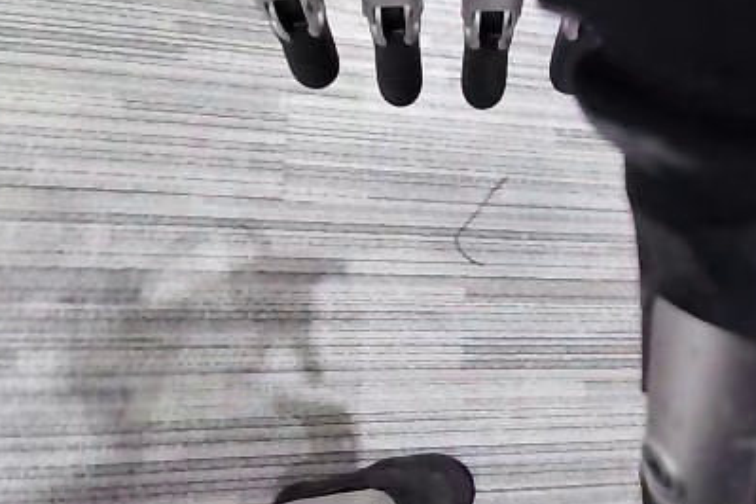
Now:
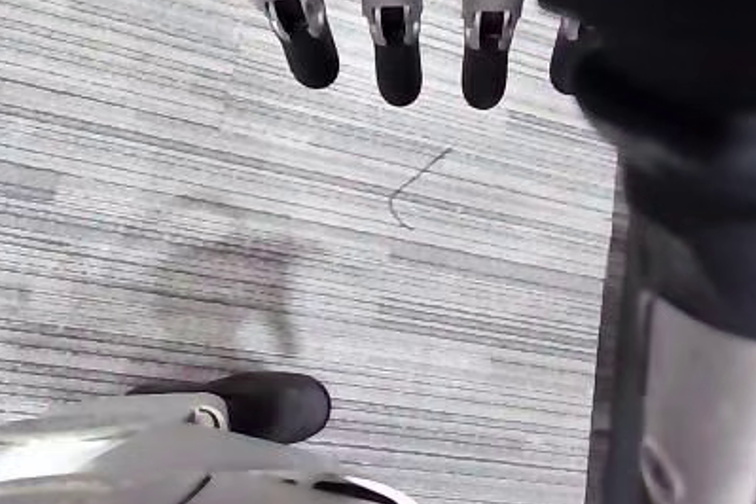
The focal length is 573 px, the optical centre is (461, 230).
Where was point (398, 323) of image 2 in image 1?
[486, 360]
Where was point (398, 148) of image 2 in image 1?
[455, 187]
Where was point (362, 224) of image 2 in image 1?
[434, 268]
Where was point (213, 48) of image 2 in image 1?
[263, 122]
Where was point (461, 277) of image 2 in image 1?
[538, 304]
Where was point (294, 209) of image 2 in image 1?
[366, 265]
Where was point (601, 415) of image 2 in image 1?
hidden
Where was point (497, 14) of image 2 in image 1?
on the gripper
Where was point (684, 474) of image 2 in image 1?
on the gripper
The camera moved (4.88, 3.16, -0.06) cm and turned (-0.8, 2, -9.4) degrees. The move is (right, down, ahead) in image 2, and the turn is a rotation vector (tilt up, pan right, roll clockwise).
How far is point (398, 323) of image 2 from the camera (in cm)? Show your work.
In image 1: (486, 360)
Lens distortion: small
Without the rotation = (486, 360) rotated by (0.8, -2, 9.4) degrees = (445, 352)
Parallax in x = 445 - 398 = 47 px
Pixels from centre = 445 - 461 = -16 px
Depth = (focal length * move right - pixels from centre * move ahead) / parallax = (573 * 4.88 - (-16) * (-0.06)) / 47 = (2796.24 - 0.96) / 47 = 2795.28 / 47 = 59.5 cm
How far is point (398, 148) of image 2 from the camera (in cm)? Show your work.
In image 1: (455, 187)
Lens distortion: small
Without the rotation = (455, 187) rotated by (0.8, -2, 9.4) degrees = (443, 177)
Parallax in x = 443 - 398 = 45 px
Pixels from centre = 443 - 461 = -18 px
Depth = (focal length * move right - pixels from centre * move ahead) / parallax = (573 * 4.88 - (-18) * (-0.06)) / 45 = (2796.24 - 1.08) / 45 = 2795.16 / 45 = 62.1 cm
